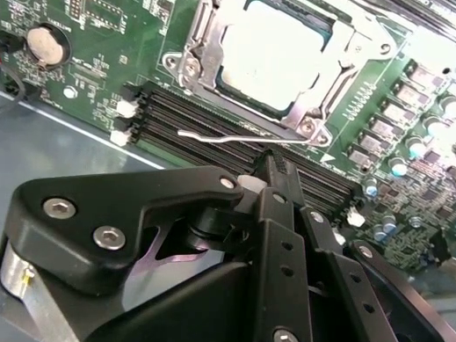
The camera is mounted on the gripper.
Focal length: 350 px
the cpu z distance from camera (millimeters): 171
width of the cpu (millimeters): 48
